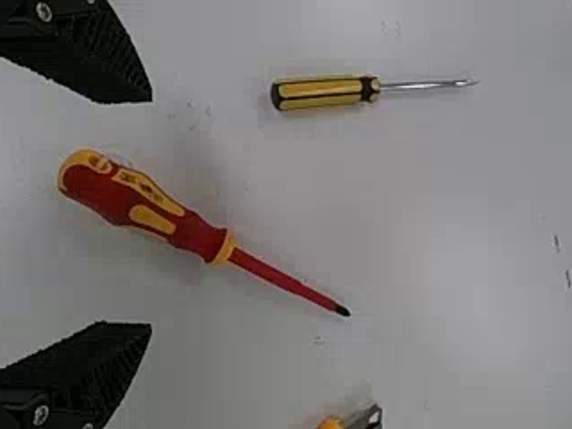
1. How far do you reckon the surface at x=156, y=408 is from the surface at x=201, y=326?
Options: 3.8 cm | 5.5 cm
5.5 cm
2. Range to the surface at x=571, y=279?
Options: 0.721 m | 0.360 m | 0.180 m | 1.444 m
0.360 m
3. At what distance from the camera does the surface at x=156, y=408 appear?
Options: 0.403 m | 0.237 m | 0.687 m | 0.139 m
0.237 m
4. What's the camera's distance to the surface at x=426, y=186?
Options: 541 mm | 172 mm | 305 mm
305 mm
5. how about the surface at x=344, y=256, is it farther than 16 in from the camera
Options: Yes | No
No
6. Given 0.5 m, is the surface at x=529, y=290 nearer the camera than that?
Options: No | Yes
Yes
